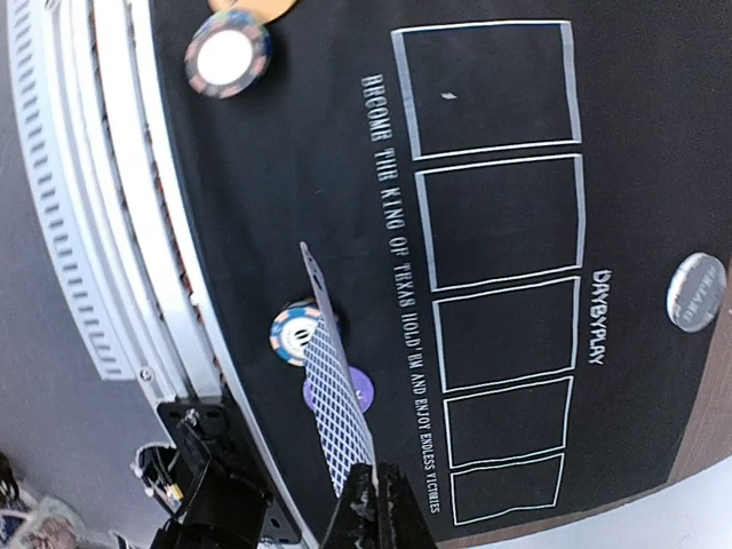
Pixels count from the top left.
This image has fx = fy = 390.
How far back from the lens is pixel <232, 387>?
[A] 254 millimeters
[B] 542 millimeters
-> A
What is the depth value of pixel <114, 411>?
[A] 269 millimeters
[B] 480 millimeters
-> A
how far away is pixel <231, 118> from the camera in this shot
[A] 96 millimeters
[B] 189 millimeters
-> B
